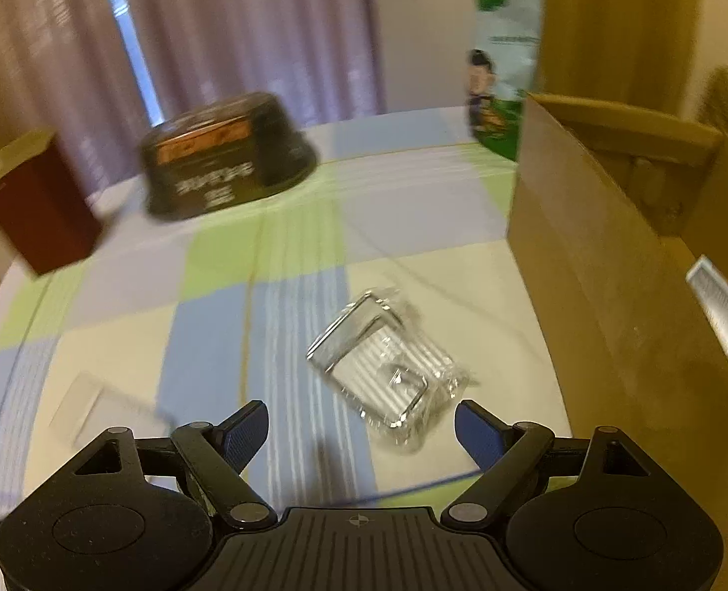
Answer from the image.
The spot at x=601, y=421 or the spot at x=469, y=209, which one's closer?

Weighing the spot at x=469, y=209 against the spot at x=601, y=421 for camera distance, the nearer is the spot at x=601, y=421.

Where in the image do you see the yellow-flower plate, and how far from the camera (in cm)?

I can't find the yellow-flower plate in this picture.

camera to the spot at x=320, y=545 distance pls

From the viewpoint of this photo, the spot at x=320, y=545 is 4.5 cm away.

